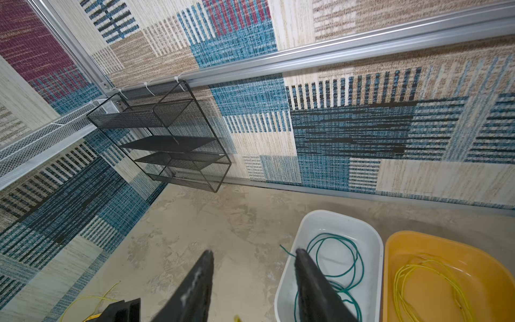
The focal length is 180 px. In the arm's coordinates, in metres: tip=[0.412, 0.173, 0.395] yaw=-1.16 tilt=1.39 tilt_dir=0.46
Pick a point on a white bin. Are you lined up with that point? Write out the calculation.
White bin: at (319, 222)
Where the gripper would land, going straight down: below the picture
Offset right in the picture ≈ 0.076 m
Offset up in the picture ≈ 0.228 m
Picture right, in the arm's axes = (cos(yaw), sin(yaw)) = (cos(-1.16), sin(-1.16)) = (0.399, -0.917)
Picture up, in the arm's axes = (-sin(yaw), cos(yaw)) = (0.917, 0.399)
Move = offset right × picture right + offset up × picture up = 0.076 × (0.399, -0.917) + 0.228 × (0.917, 0.399) = (0.239, 0.021) m
New position = tip + move = (0.412, 0.173) + (0.239, 0.021) = (0.651, 0.194) m
Length of the move = √(0.239² + 0.021²) = 0.240 m
Lined up (within 0.02 m)? 0.240 ≥ 0.02, so no
